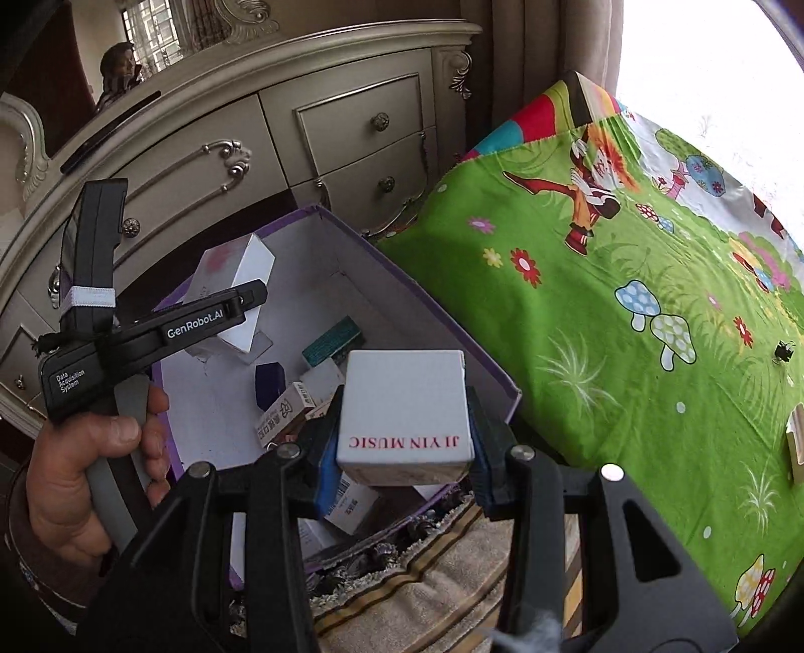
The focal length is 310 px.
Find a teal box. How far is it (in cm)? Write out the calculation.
Location: (334, 342)
Edge pixels: (309, 365), (358, 327)
Apparent span = √((358 - 309)² + (365 - 327)²) = 62 px
True span ≈ 6.6 cm
Depth = focal length × true span / apparent span = 310 × 6.6 / 62 = 33.0 cm
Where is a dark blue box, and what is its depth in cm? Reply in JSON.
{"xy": [269, 385], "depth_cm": 29.7}
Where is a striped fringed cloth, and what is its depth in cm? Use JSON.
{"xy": [427, 568], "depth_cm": 11.9}
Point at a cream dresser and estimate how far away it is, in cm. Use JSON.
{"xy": [352, 126], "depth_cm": 36.5}
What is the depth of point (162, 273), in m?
0.345
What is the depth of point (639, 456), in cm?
14.7
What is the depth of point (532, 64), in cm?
34.8
